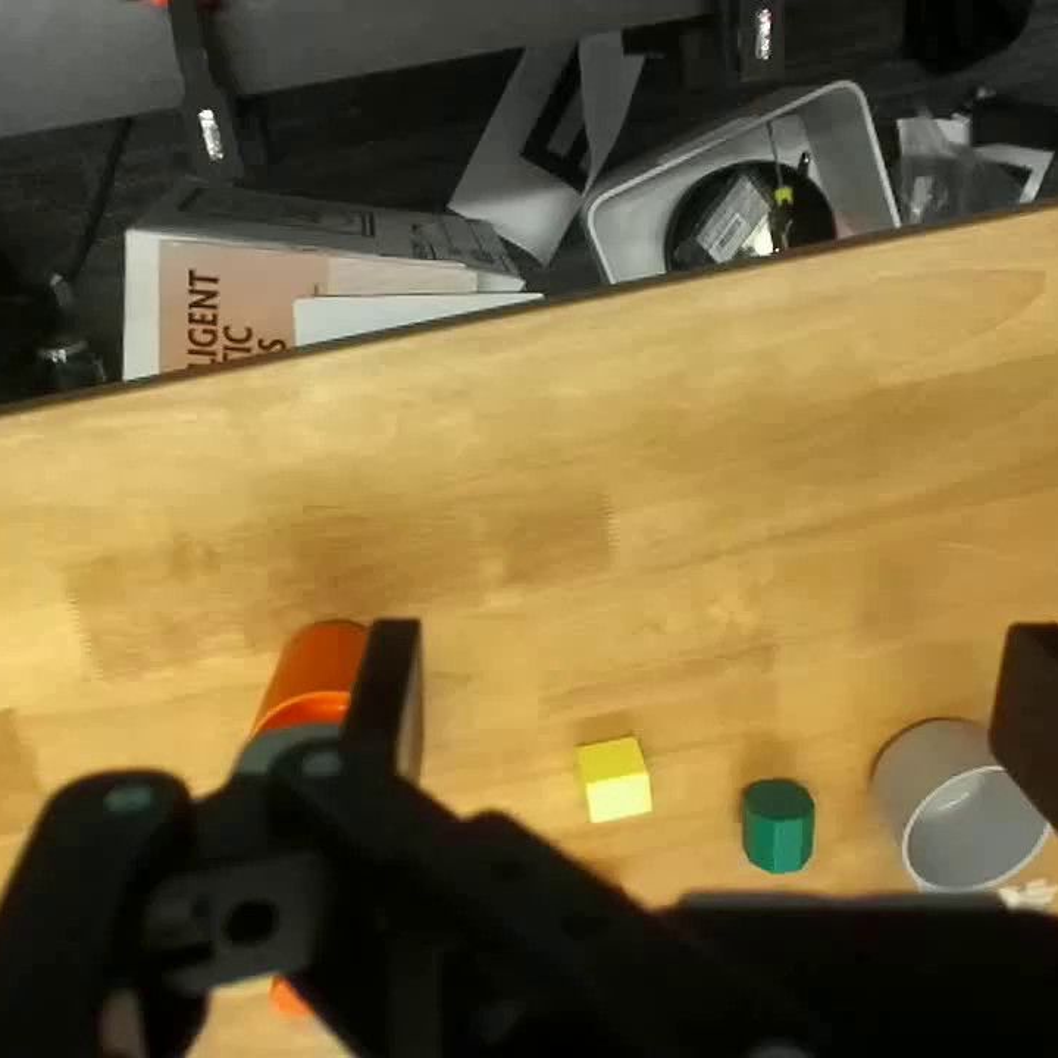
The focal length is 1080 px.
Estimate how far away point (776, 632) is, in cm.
58.7
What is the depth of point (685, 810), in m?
0.631
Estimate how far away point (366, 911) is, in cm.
10.0
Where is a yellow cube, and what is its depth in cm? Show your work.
Pixel: (610, 761)
Endpoints: (607, 741), (622, 818)
Size in pixels = sqrt((622 - 607)^2 + (818 - 741)^2) = 78 px
Actual size ≈ 4.2 cm
Depth = focal length * actual size / size in pixels = 1080 * 4.2 / 78 = 58.2 cm
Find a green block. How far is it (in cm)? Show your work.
Pixel: (779, 805)
Endpoints: (778, 779), (778, 872)
Size in pixels = 872 - 779 = 93 px
Actual size ≈ 5.1 cm
Depth = focal length * actual size / size in pixels = 1080 * 5.1 / 93 = 59.2 cm
